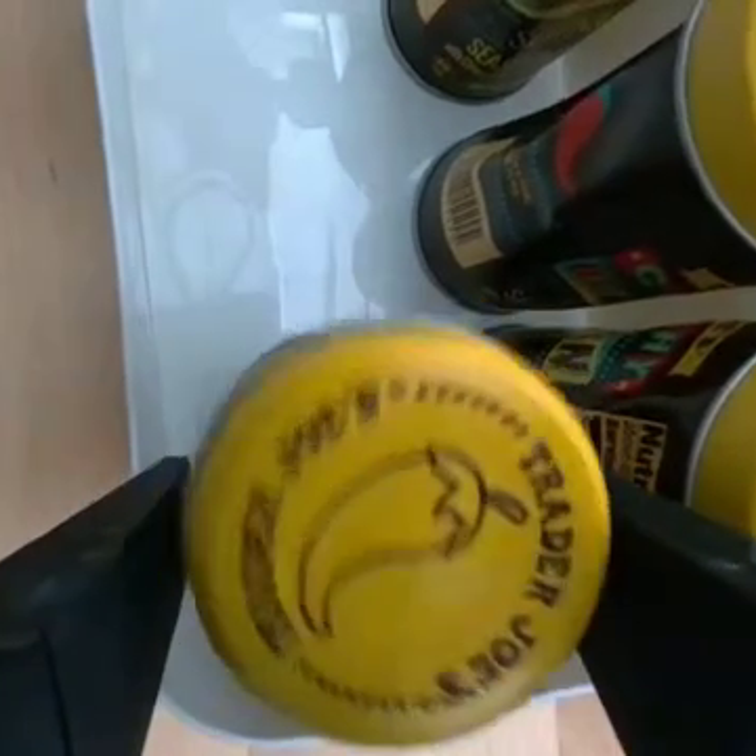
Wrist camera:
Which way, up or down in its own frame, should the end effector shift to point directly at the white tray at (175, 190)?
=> up
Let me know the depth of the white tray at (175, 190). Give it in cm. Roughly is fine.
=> 18
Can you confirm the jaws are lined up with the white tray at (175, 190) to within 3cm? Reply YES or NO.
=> NO
